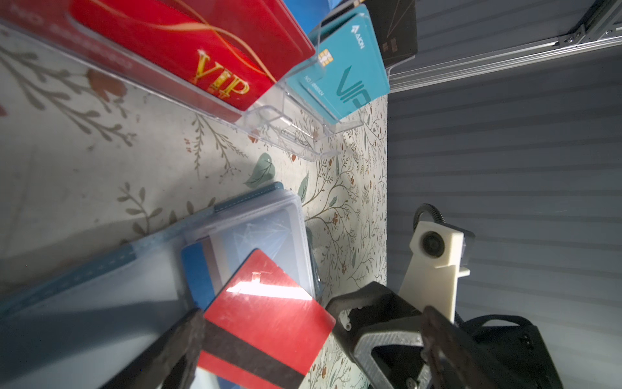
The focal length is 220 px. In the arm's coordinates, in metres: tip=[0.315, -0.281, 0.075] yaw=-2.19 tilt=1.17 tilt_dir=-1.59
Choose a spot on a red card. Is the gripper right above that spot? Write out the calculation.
Red card: pixel (269, 326)
Where the gripper would land: (247, 306)
Offset right in the image ≈ 0.014 m
Offset up in the image ≈ -0.015 m
Image right, in the arm's axes = (cos(yaw), sin(yaw)) = (cos(-2.19), sin(-2.19)) = (-0.580, -0.814)
Image up, in the arm's axes = (-sin(yaw), cos(yaw)) = (0.814, -0.580)
Move = offset right · image right + offset up · image up = 0.014 · (-0.580, -0.814) + (-0.015) · (0.814, -0.580) = (-0.020, -0.003) m
Goal = tip + move = (0.315, -0.281) + (-0.020, -0.003) = (0.295, -0.284) m
Length of the move = √((-0.020)² + (-0.003)²) = 0.02022 m
Lined up (within 0.02 m)? 0.02022 ≥ 0.02, so no
